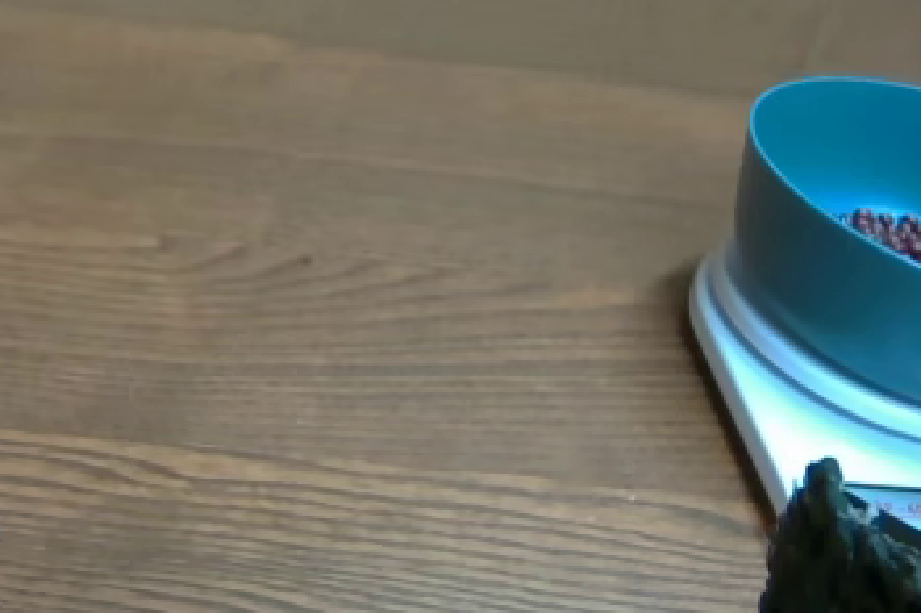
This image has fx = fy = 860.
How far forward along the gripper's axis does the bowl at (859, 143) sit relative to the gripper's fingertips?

30 cm

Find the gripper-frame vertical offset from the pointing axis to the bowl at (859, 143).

7 cm down

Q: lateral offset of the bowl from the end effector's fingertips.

22 cm to the right

